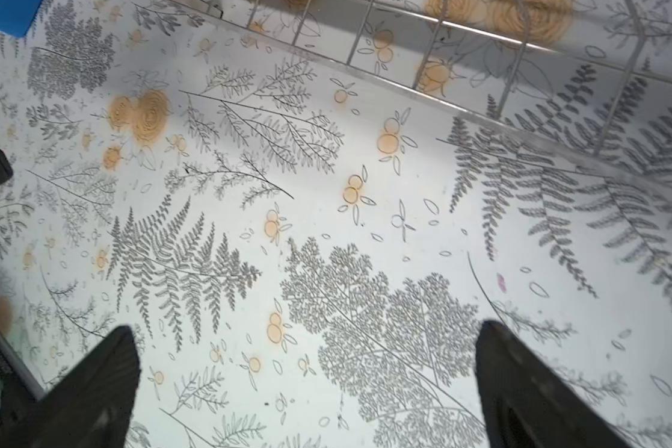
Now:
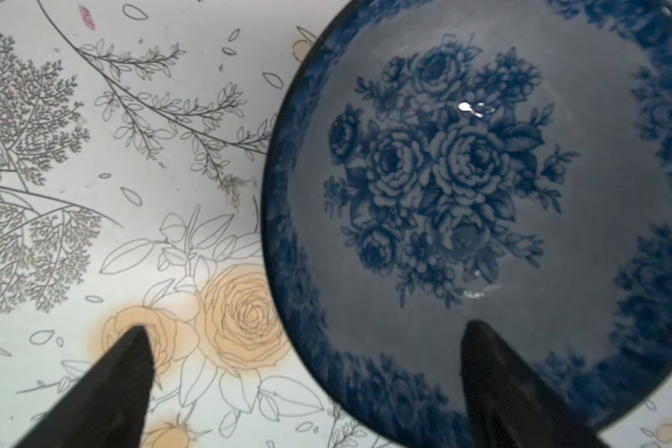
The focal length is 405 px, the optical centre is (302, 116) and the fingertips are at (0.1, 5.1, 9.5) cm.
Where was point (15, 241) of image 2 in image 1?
[422, 417]
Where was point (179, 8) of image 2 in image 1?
[576, 297]
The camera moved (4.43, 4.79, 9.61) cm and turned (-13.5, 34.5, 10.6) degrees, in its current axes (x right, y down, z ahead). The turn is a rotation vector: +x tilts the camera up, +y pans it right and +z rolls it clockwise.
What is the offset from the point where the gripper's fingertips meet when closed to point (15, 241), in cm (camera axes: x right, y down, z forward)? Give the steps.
Same point in image 1: (422, 417)
Lens distortion: small
With the camera's turn undone = (422, 417) rotated by (13.5, -34.5, -10.6) degrees = (210, 282)
Disparity in x = 210 - 15 = 195 px
Pixels from centre = 210 - 302 = -92 px
Depth = (focal length * move right - pixels from centre * move ahead) / disparity = (405 * 4.43 - (-92) * 9.61) / 195 = (1794.15 - (-884.12)) / 195 = 2678.27 / 195 = 13.7 cm
Right of the camera ≈ -9.8 cm
Down from the camera ≈ 4.0 cm
Offset = (right, down, depth) - fingertips = (-9.8, 4.0, 13.7) - (0.1, 5.1, 9.5) = (-9.9, -1.1, 4.2) cm
Would closing now pinch that exact spot? no
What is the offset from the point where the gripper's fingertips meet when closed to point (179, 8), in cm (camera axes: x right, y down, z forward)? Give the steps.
Same point in image 1: (576, 297)
Lens distortion: small, but non-square pixels can throw off triangulation
Estimated depth ≈ 13.8 cm
Right of the camera ≈ -4.2 cm
Down from the camera ≈ -3.5 cm
Offset = (right, down, depth) - fingertips = (-4.2, -3.5, 13.8) - (0.1, 5.1, 9.5) = (-4.3, -8.6, 4.3) cm
Would closing now pinch that exact spot? no
